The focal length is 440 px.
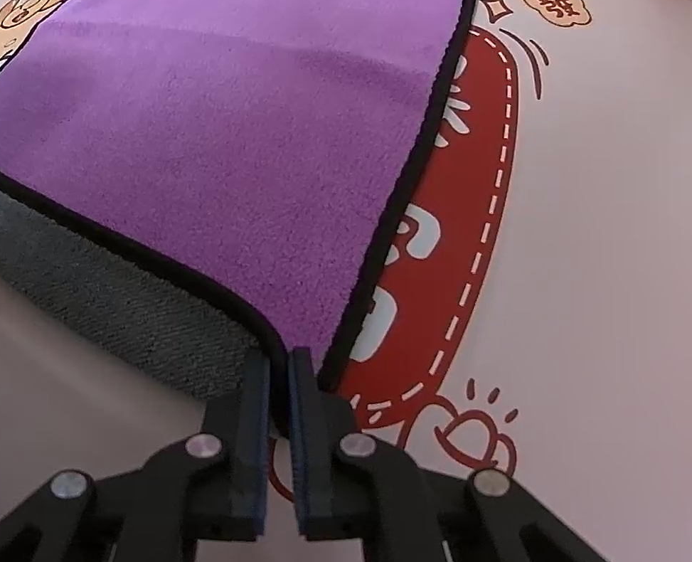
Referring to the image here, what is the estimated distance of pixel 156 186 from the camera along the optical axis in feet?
0.552

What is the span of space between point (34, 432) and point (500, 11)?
1.061 ft

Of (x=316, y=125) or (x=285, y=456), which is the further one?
(x=316, y=125)

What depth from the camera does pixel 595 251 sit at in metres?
0.160

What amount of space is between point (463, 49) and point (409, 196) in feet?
0.329

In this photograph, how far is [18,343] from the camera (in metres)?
0.148

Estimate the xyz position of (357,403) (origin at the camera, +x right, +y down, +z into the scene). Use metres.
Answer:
(0.005, 0.041, 0.143)

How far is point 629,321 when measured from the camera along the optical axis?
14.9cm

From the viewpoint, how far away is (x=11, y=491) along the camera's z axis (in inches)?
4.97

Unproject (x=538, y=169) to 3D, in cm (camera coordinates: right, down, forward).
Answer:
(8.5, -4.6, 17.3)

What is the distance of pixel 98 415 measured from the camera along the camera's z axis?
14.0cm

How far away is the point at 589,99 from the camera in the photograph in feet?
0.618

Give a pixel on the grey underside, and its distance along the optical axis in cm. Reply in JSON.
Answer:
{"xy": [76, 262], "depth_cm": 13.9}

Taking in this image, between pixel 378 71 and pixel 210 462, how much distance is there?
0.592ft

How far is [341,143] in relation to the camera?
0.570 feet

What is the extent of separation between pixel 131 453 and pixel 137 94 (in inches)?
6.70

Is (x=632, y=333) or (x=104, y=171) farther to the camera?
(x=104, y=171)
